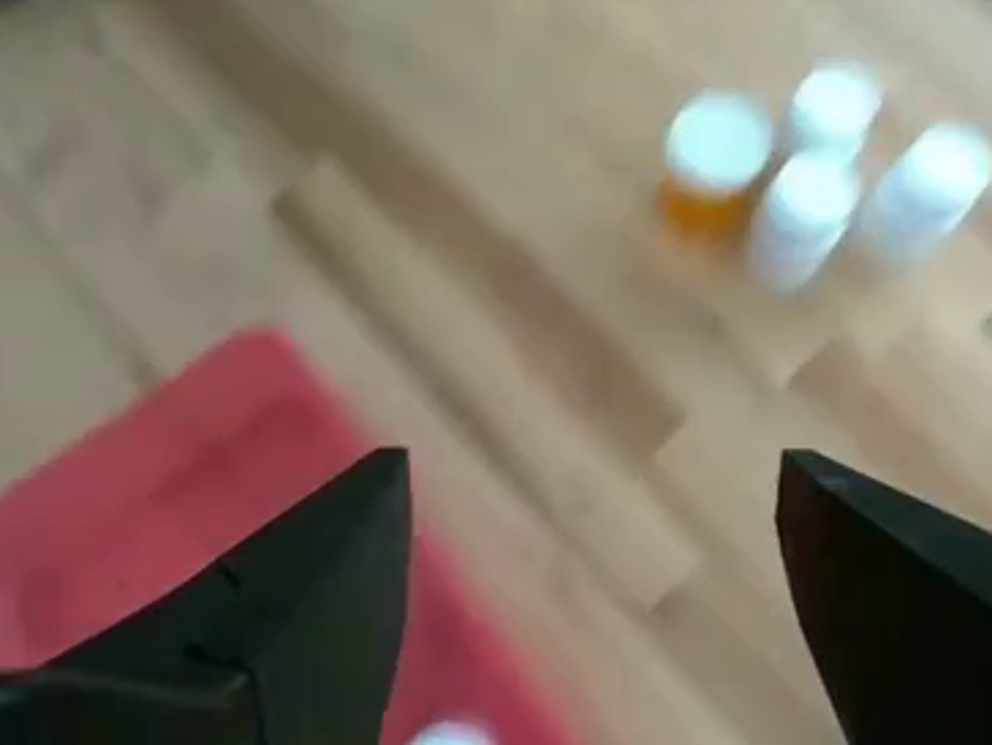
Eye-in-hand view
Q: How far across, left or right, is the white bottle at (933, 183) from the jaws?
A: Right 167 millimetres.
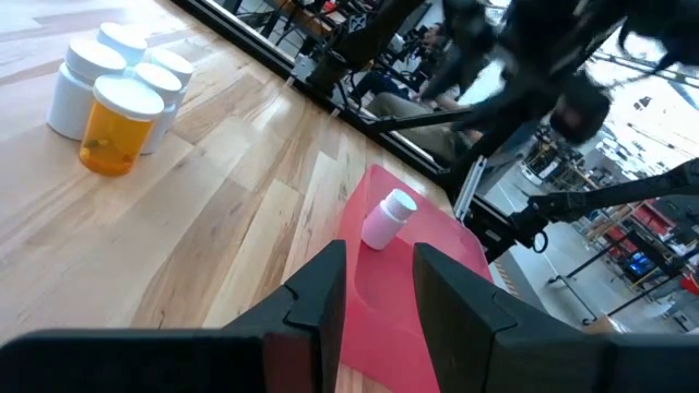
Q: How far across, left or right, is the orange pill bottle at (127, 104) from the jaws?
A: Left 172 millimetres.
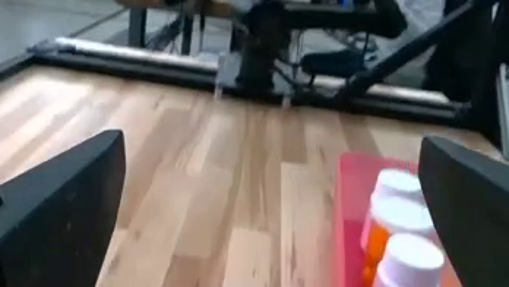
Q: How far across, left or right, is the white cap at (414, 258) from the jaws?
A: Right 103 millimetres.
